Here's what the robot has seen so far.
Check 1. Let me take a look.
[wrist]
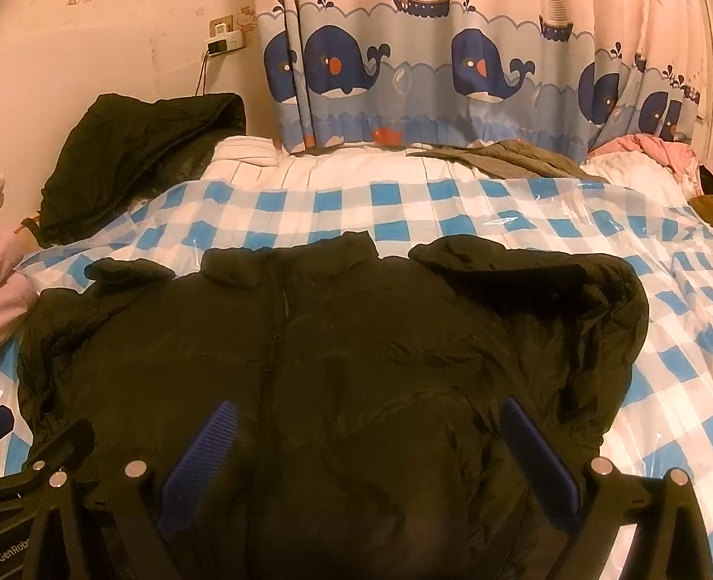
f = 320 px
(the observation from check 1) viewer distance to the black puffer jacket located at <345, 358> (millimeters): 261
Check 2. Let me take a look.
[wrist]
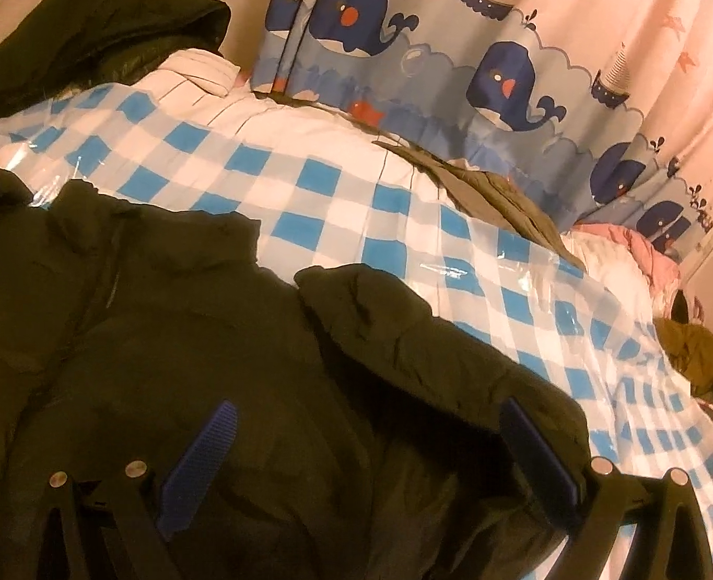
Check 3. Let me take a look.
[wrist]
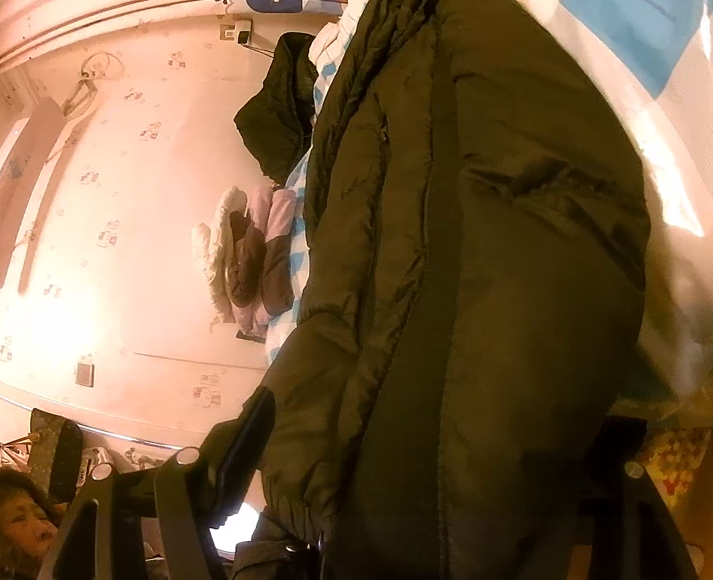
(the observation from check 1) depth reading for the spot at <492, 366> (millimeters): 239
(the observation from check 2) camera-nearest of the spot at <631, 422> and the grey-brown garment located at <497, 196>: spot at <631, 422>
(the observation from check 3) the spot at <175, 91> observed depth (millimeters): 1159
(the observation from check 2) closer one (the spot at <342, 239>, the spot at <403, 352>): spot at <403, 352>
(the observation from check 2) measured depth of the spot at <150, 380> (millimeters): 156
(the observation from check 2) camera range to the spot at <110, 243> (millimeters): 205
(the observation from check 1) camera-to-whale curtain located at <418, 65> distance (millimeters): 724
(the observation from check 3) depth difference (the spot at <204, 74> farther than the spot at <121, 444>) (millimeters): 399
